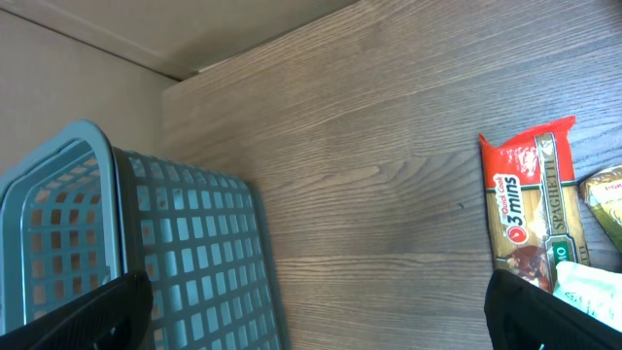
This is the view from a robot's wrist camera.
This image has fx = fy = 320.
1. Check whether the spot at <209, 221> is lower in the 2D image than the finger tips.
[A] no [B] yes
[A]
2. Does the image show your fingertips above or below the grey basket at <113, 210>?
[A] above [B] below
[B]
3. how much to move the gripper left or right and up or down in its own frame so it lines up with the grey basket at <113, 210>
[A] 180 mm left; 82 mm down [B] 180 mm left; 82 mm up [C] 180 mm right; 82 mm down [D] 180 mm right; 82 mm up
[A]
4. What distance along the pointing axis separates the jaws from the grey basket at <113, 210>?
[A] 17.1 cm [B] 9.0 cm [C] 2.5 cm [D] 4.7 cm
[A]
